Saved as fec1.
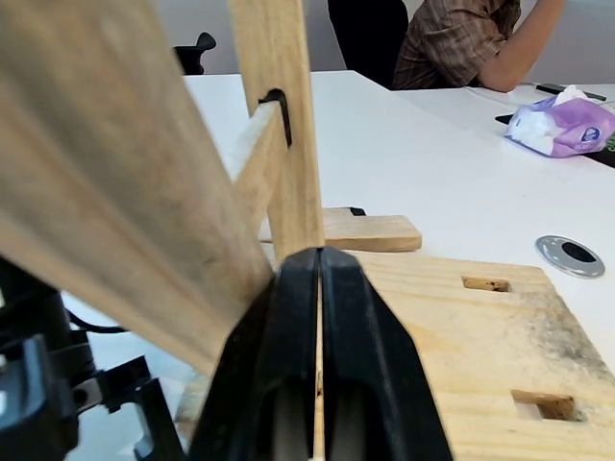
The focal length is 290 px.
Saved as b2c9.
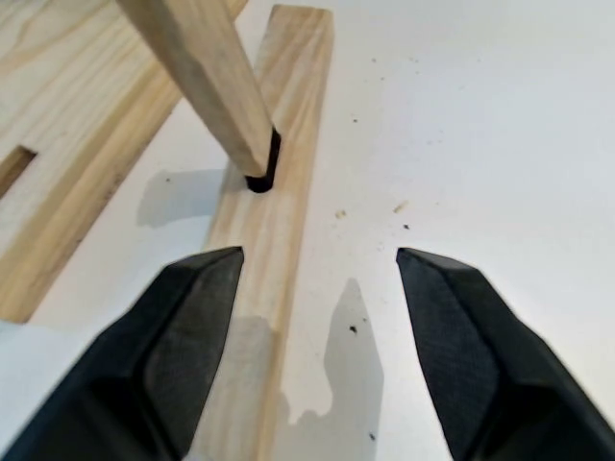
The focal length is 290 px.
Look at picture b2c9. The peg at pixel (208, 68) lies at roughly 7.3 cm from the camera.
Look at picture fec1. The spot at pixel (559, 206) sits 35.2 cm from the camera.
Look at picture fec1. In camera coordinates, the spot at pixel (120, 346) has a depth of 19.3 cm.
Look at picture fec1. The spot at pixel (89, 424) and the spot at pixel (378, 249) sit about 22.7 cm from each other.
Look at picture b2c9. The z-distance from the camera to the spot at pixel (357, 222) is 13.9 cm.
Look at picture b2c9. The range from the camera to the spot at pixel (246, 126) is 9.8 cm.
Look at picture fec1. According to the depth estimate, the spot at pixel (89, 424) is 16.0 cm from the camera.
